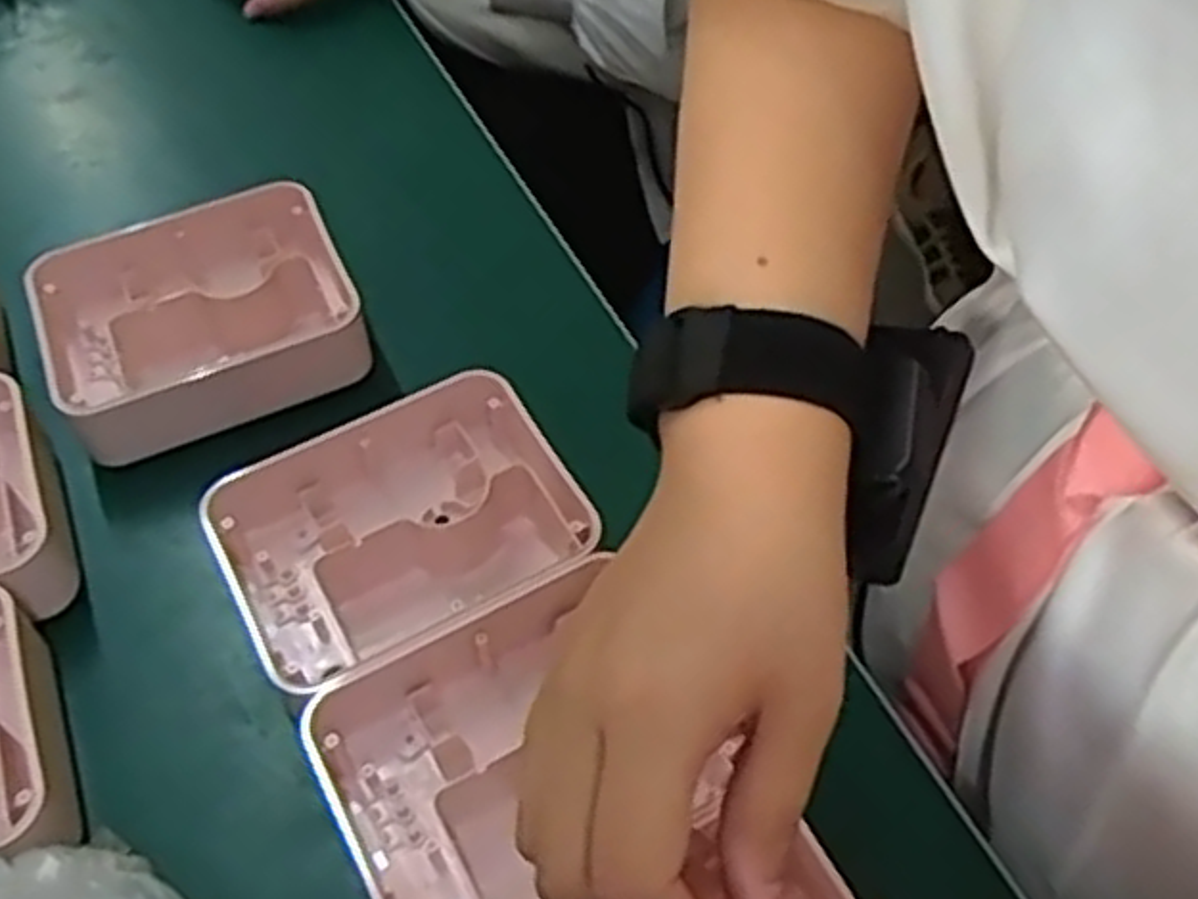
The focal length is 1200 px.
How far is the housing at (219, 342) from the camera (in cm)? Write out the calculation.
Edges: (46, 385), (354, 283)
Physical size: about 14.3 cm
Apparent size = sqrt((354 - 46)^2 + (385 - 283)^2) = 324 px
Depth = focal length * physical size / apparent size = 1200 * 14.3 / 324 = 53.0 cm
